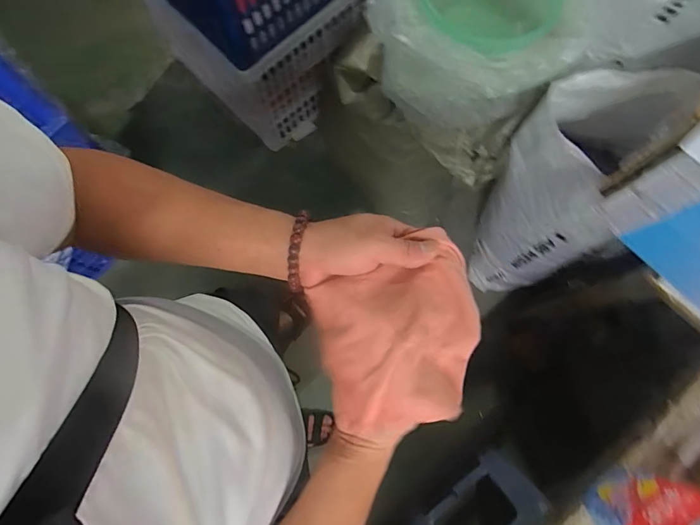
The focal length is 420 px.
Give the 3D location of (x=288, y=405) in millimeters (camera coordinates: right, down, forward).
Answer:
(-60, 139, 407)

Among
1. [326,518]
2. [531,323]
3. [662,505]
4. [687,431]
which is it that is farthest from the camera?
[531,323]

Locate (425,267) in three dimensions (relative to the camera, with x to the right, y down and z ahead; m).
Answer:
(0.060, 0.004, 0.336)

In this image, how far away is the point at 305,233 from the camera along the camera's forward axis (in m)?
0.333

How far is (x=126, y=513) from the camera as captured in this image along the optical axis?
0.216 meters

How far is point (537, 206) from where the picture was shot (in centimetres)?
96.5

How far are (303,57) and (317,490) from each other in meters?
1.187

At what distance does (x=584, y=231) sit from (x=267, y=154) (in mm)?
1077

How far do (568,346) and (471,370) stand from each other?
307 mm

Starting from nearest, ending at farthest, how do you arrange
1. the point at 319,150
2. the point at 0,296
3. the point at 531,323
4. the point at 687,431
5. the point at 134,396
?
the point at 0,296 → the point at 134,396 → the point at 687,431 → the point at 531,323 → the point at 319,150

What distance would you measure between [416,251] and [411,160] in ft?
2.759

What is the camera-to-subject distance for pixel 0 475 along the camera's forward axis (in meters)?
0.169

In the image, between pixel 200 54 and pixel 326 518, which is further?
pixel 200 54

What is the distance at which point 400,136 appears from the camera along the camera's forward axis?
1019 mm

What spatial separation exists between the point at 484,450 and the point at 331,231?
3.588 ft

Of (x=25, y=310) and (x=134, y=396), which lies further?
(x=134, y=396)

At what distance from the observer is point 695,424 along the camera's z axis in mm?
575

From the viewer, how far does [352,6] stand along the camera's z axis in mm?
1195

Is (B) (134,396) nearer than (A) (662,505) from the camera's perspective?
Yes

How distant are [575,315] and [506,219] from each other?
290 millimetres

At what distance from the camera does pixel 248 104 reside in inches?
48.92

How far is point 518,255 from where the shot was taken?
110.3 centimetres

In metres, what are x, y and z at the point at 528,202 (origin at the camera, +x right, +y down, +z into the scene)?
(0.420, -0.141, 0.991)
